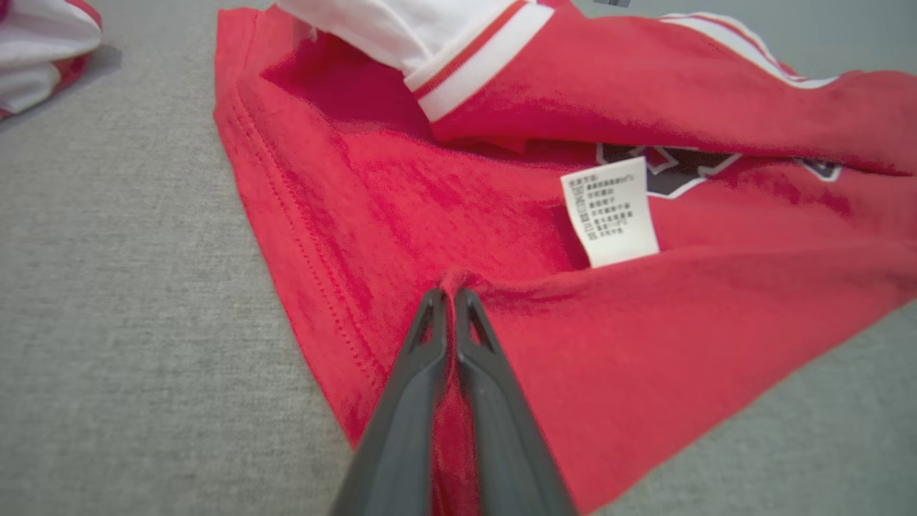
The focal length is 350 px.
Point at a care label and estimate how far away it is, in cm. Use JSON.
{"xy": [606, 199], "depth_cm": 11.3}
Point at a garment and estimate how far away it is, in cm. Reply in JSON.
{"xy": [402, 203], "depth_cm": 12.9}
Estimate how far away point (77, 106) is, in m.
0.143
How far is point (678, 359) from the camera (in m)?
0.111
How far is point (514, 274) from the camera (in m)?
0.120
